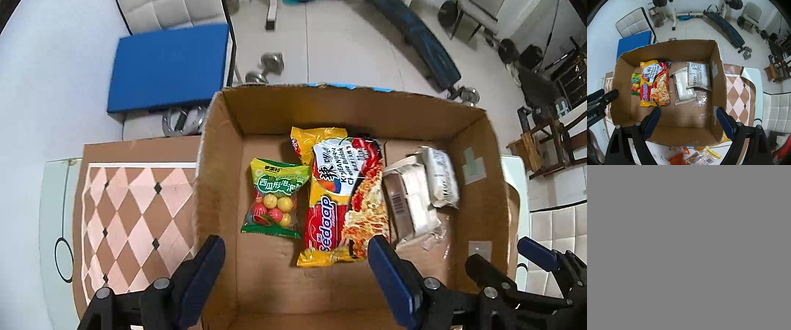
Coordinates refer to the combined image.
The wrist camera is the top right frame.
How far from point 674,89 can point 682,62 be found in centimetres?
11.0

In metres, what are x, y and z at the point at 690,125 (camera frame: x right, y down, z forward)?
(0.001, 0.143, 0.256)

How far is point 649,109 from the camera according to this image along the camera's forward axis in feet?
0.867

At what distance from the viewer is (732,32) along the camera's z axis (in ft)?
3.802

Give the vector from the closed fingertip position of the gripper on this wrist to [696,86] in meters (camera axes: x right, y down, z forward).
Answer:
(0.018, -0.033, 0.115)

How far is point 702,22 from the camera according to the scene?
1374 mm

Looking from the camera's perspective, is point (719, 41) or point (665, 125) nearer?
point (665, 125)

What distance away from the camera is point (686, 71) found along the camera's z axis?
262 millimetres

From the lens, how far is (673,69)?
294 mm

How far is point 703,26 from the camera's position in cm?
133.3

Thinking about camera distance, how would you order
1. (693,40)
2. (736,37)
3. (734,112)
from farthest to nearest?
(736,37) > (734,112) > (693,40)

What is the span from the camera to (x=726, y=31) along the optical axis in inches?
46.12

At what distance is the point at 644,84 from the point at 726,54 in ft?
4.314

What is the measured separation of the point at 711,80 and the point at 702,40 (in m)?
0.138

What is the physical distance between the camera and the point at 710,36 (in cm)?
125.8

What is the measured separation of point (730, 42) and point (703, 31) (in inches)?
23.29

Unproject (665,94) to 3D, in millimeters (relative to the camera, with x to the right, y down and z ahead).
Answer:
(-80, 29, 250)

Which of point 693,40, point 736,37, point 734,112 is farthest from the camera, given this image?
point 736,37

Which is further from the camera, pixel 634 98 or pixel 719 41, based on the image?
pixel 719 41

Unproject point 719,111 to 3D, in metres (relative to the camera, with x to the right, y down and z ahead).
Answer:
(0.040, 0.035, 0.098)

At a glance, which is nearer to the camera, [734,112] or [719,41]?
[734,112]

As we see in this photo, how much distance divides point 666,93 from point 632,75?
0.645 feet

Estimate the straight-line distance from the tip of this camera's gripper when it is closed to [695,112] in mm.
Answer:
147

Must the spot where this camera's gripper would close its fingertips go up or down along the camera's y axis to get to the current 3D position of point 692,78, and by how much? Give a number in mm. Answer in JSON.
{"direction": "up", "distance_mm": 57}

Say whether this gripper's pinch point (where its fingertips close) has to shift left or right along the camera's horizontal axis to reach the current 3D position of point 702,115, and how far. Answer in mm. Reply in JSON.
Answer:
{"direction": "right", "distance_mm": 42}

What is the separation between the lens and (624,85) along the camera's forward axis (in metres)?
0.235

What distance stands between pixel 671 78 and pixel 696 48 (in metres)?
0.144
